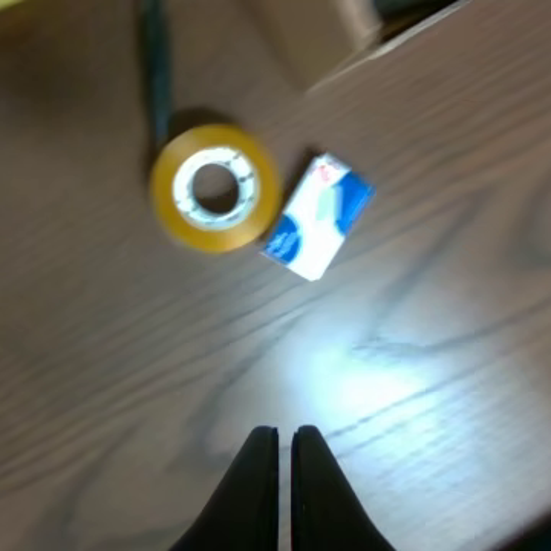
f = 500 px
The maximum extent of the small blue-and-white box seen at column 331, row 198 is roughly 5 cm.
Width-wise, the yellow tape roll seen at column 215, row 144 comes in at 6 cm.
From where the picture was taken, the small blue-and-white box seen at column 331, row 198 is about 23 cm away.
The small blue-and-white box seen at column 331, row 198 is roughly 3 cm across.
